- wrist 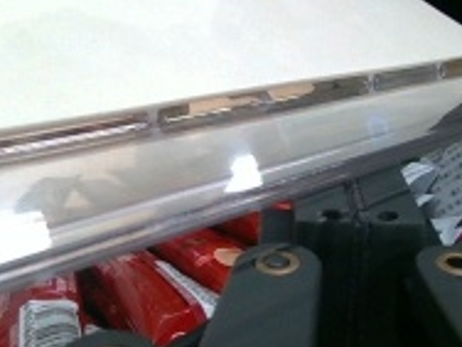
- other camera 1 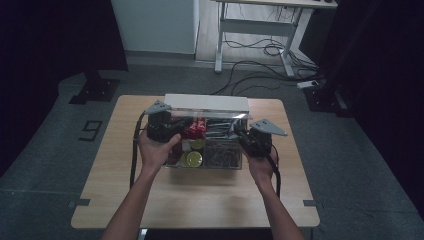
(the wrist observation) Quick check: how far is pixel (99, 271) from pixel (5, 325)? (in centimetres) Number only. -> 2.8
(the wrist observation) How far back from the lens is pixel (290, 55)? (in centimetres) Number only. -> 18.9
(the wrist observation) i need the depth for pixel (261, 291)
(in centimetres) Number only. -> 7.0
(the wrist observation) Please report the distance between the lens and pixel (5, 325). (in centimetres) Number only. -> 11.9
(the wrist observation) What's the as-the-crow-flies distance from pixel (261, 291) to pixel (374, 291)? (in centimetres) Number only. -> 2.5
